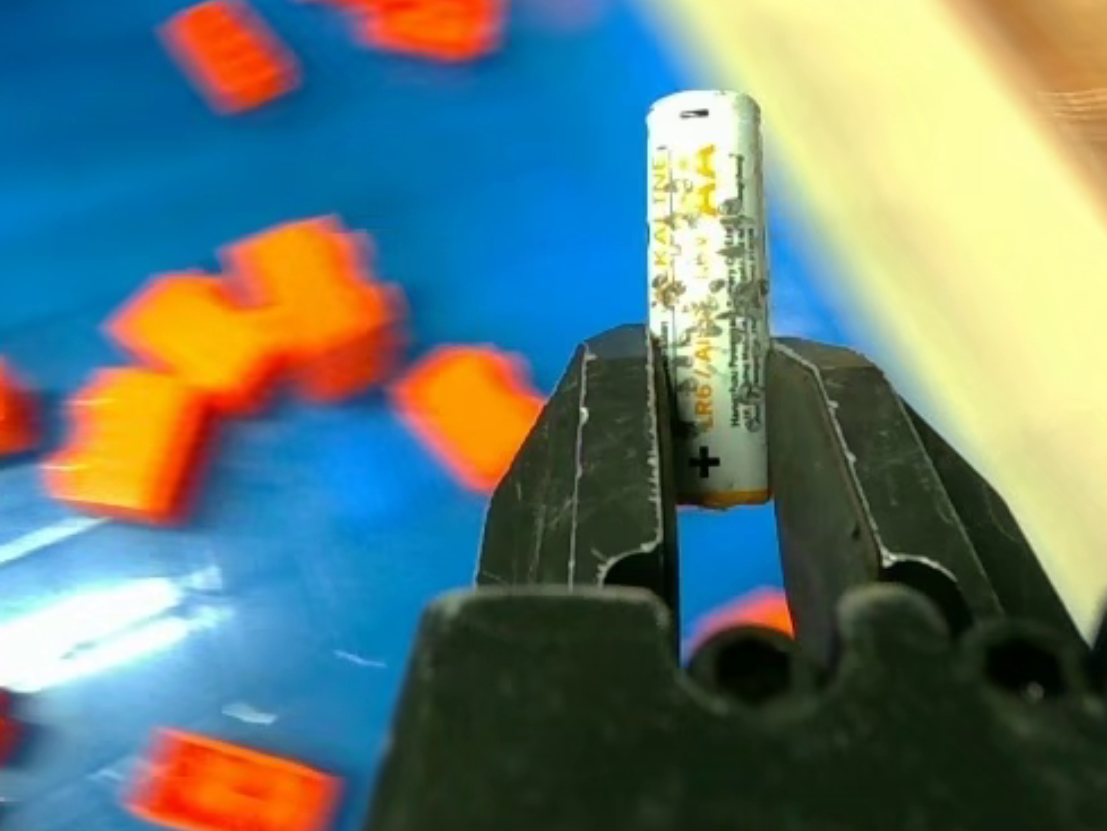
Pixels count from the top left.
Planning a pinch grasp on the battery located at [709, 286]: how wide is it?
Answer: 14mm.
